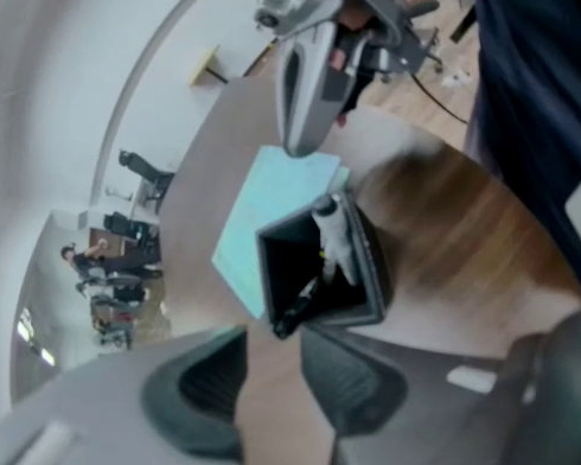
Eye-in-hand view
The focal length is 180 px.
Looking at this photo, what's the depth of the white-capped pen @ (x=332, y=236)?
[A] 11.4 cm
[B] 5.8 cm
A
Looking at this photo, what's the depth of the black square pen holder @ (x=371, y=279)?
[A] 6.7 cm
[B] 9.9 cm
B
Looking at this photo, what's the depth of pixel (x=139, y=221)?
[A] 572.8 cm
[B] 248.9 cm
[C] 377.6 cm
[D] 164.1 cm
B
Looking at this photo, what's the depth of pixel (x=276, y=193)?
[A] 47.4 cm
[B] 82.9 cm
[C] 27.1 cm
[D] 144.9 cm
C
